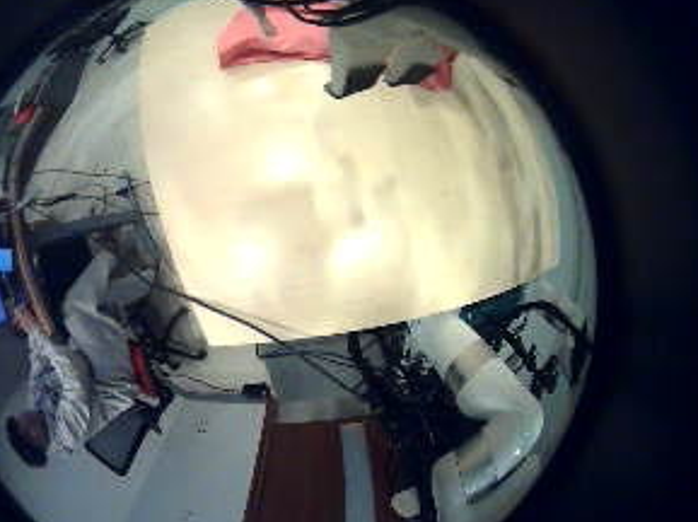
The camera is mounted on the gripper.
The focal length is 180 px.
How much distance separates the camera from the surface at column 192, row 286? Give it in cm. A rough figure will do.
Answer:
The estimated depth of the surface at column 192, row 286 from the camera is 19 cm.
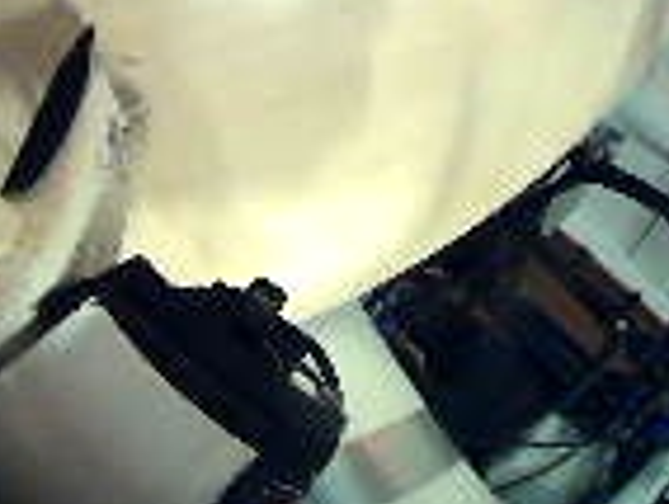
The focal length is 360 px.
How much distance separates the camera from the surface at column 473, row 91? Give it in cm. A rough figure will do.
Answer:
The estimated depth of the surface at column 473, row 91 from the camera is 13 cm.
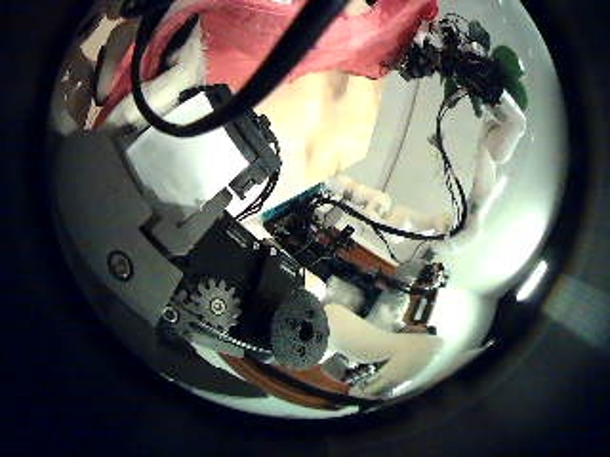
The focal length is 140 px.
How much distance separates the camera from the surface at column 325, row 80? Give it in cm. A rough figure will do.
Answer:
The estimated depth of the surface at column 325, row 80 from the camera is 38 cm.
